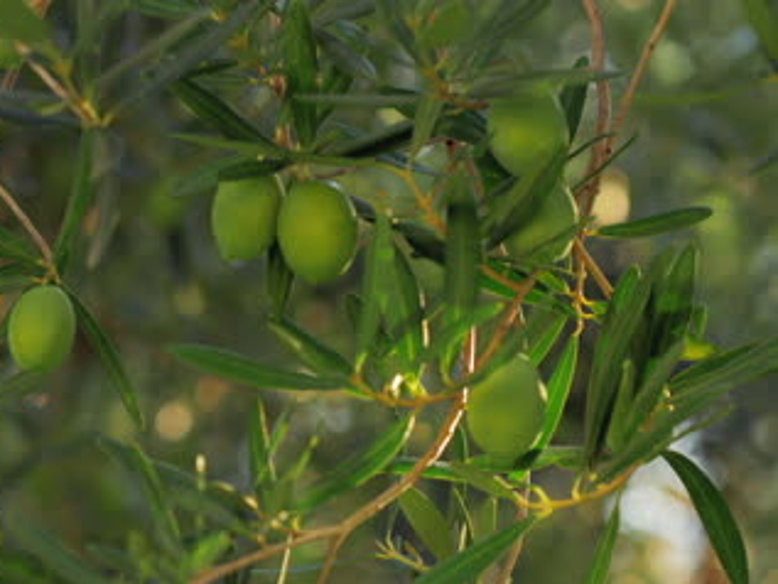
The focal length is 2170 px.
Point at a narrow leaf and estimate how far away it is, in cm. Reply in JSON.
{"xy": [249, 369], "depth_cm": 44.9}
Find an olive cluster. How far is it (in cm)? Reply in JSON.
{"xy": [288, 224], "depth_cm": 45.2}
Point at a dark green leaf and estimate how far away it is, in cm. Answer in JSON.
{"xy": [614, 354], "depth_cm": 44.0}
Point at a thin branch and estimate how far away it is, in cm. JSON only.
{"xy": [20, 217], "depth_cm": 45.4}
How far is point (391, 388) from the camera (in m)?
0.45
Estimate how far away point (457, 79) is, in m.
0.43
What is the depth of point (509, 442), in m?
0.44
